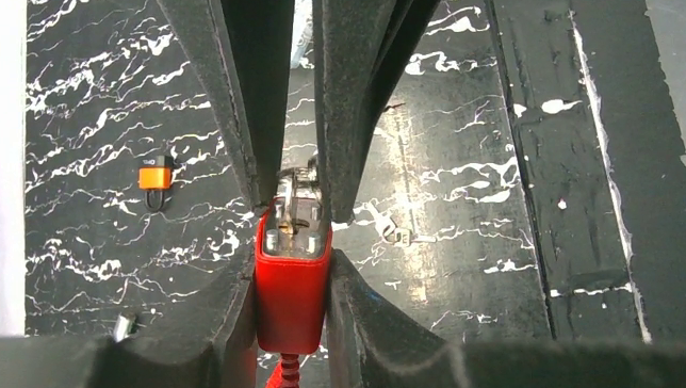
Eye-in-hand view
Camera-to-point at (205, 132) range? 57.2 centimetres.
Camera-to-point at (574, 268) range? 41.4 centimetres.
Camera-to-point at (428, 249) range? 45.7 centimetres.
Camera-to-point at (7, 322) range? 63.8 centimetres.
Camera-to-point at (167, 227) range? 57.3 centimetres.
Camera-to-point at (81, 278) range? 61.4 centimetres.
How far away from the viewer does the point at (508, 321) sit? 42.4 centimetres.
